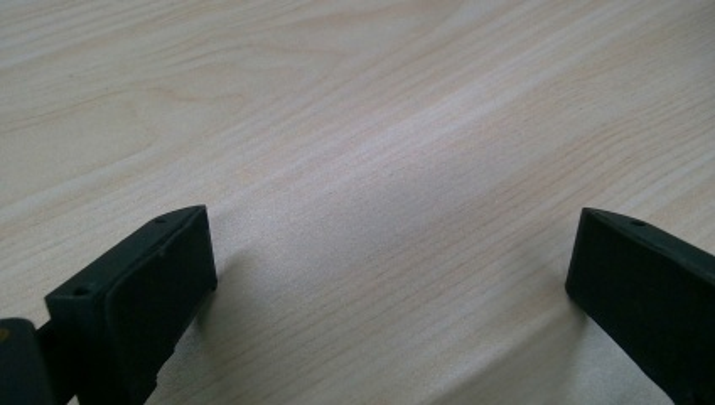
Give the depth of the point at [167, 90] relative to the camera.
13.0 cm
How far do you reckon the point at [555, 294] is from the point at [167, 90]?
14.1 cm
Depth to the point at [123, 137], please.
12.2 cm
How far off is the point at [555, 294] from whoever took this picture?
10.0 cm
How far is the point at [140, 361] from me, looking through this camera?
6.2 cm
Along the viewing direction, how far away is the point at [643, 329]?
6.5 cm
